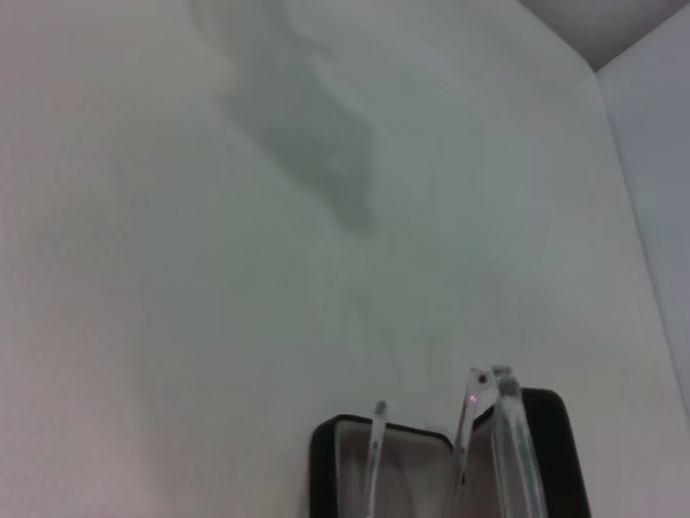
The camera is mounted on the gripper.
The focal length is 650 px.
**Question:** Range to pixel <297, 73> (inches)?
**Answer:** 13.9 inches

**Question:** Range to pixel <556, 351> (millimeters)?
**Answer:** 415 millimeters

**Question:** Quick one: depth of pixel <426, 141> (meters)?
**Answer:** 0.412 meters

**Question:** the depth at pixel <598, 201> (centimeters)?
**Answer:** 54.9 centimeters

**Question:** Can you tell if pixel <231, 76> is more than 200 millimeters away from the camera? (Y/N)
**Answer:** Y

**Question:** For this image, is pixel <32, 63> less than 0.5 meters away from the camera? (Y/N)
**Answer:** Y

